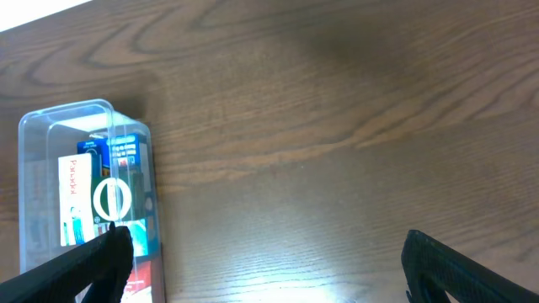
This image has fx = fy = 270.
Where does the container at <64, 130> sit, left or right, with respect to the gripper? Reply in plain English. I'm going with left.
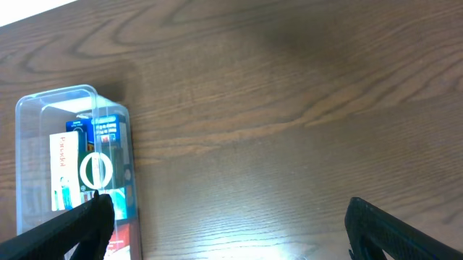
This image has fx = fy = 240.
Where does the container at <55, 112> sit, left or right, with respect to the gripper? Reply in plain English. I'm going with left.
